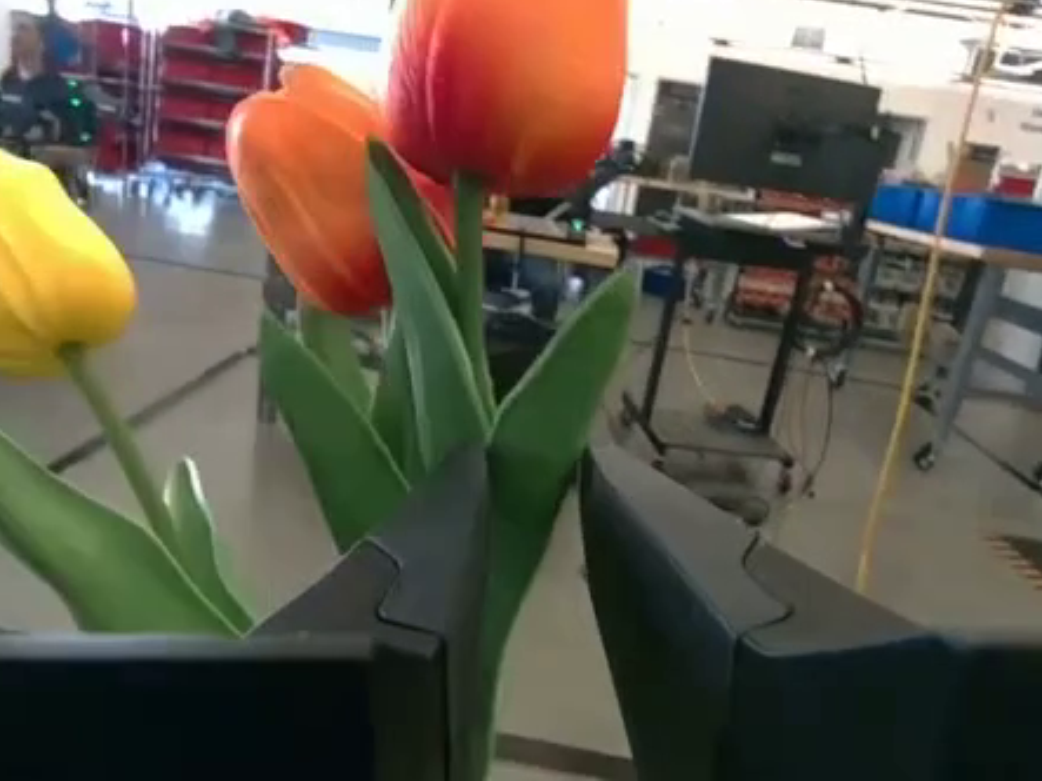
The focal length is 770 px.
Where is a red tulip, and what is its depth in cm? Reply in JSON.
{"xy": [511, 50], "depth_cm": 10.5}
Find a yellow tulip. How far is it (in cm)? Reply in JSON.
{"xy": [29, 274], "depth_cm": 14.8}
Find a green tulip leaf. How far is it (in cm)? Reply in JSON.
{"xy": [448, 405], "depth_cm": 11.1}
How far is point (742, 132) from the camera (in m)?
2.659
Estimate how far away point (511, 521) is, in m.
0.105
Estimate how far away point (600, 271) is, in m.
2.624
